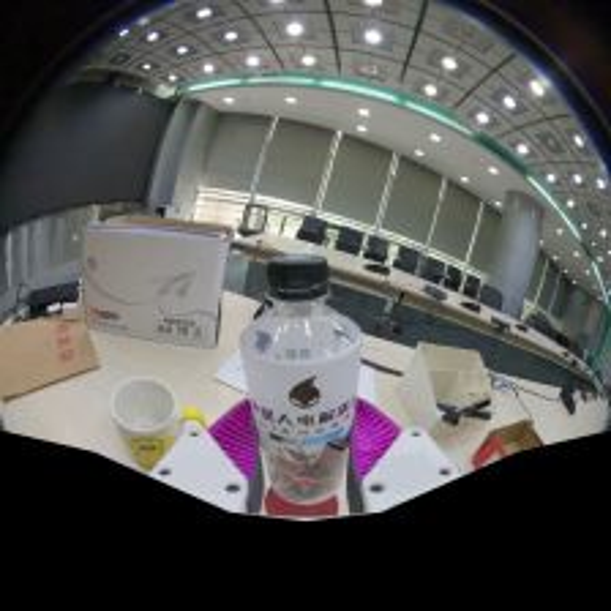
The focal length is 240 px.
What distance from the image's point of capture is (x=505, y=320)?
190.4 cm

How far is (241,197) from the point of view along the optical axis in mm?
4428

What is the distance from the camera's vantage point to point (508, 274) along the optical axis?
3.065 meters

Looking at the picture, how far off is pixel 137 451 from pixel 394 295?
1636mm

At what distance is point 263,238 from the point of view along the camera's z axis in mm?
2023

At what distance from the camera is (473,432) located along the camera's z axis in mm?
366

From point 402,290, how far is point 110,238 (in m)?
1.615

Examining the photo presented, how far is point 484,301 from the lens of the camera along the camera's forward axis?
2.727m

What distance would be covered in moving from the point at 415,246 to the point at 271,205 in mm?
3264

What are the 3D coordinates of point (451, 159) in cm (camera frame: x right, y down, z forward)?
(266.8, -267.2, 314.1)

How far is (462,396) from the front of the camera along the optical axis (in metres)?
0.384

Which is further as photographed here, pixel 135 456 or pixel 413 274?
pixel 413 274

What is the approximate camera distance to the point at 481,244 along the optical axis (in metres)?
4.704

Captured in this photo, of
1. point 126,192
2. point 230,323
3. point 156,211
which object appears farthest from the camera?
point 156,211

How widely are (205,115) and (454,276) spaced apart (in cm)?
640.3

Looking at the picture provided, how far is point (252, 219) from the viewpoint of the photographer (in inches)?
174.67

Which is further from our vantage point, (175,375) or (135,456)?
(175,375)

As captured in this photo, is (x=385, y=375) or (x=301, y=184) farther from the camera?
(x=301, y=184)

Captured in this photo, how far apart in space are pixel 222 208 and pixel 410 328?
4392 mm

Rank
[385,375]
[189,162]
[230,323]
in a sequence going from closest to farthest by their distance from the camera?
[385,375] → [230,323] → [189,162]

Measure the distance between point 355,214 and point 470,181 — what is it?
2.770m

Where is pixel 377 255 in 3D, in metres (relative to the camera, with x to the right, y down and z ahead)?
(1.431, -0.995, 4.612)

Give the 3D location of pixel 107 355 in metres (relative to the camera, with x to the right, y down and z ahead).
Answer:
(-0.369, 0.096, 0.313)
